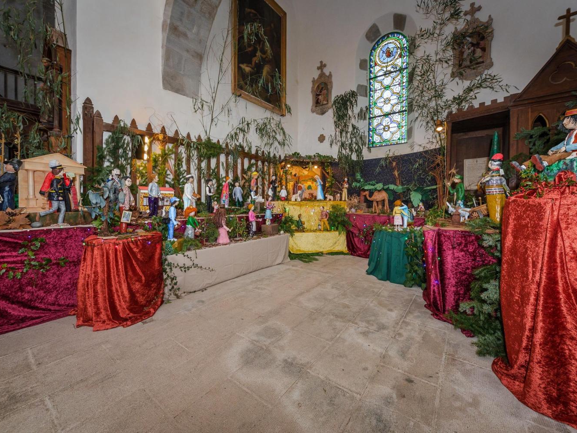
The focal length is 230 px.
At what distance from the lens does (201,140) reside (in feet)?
18.4

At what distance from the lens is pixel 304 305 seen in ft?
10.4

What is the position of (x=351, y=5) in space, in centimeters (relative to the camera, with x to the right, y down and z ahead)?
(210, -704, 764)

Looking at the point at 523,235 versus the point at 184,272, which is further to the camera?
the point at 184,272

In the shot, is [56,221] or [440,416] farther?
[56,221]

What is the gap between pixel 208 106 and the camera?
5.99 meters

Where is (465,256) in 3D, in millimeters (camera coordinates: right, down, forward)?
(2077, 476, 2669)

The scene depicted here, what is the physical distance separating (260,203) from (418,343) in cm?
450

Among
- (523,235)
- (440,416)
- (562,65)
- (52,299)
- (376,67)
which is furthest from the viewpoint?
(376,67)

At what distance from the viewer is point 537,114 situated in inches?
144

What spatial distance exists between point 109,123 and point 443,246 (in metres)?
5.79

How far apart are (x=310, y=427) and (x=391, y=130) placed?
303 inches

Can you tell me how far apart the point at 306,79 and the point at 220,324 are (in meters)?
9.17

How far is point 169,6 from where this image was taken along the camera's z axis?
4.92m

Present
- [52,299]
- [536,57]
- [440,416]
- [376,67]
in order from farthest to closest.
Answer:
[376,67], [536,57], [52,299], [440,416]

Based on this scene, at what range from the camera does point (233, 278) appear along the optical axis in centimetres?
427

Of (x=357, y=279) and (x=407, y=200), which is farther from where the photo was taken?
(x=407, y=200)

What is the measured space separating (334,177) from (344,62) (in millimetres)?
4037

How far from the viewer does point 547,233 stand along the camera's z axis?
5.16ft

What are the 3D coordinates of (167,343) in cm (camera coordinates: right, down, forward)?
(-121, 127, 232)

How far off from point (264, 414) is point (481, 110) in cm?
604

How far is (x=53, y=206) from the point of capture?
2.99m

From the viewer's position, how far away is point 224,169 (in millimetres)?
6234
